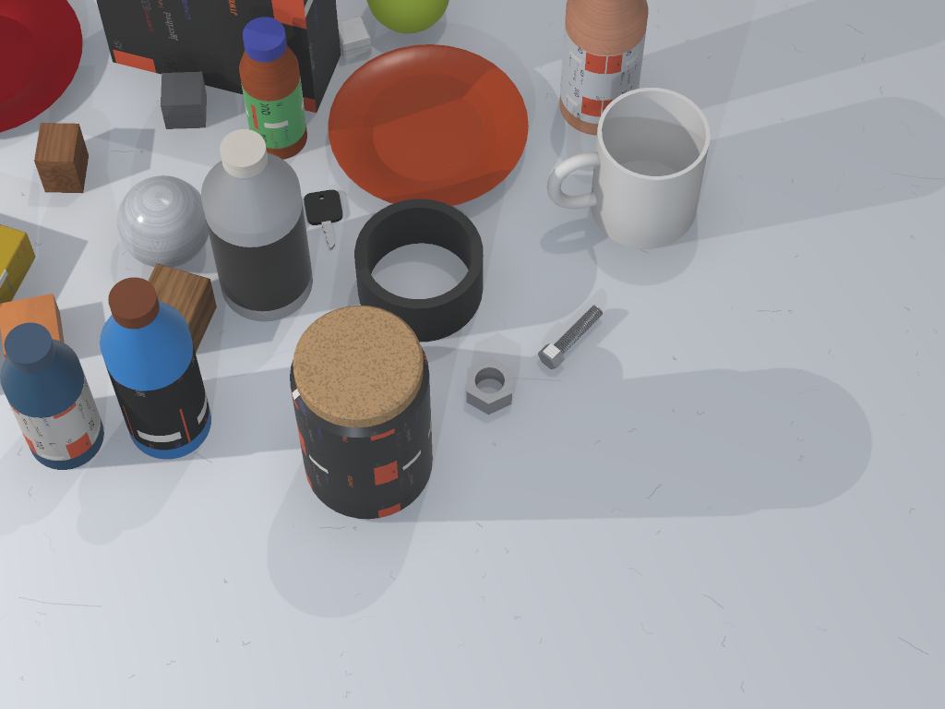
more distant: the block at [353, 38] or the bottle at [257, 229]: the block
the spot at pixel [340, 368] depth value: 3.9 ft
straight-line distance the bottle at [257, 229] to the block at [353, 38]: 0.9 ft
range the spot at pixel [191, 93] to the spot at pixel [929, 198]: 1.8 ft
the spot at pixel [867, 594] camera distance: 4.2 ft
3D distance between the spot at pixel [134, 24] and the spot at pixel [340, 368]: 1.3 ft
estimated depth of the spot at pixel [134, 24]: 4.7 ft
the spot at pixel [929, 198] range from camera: 4.7 ft
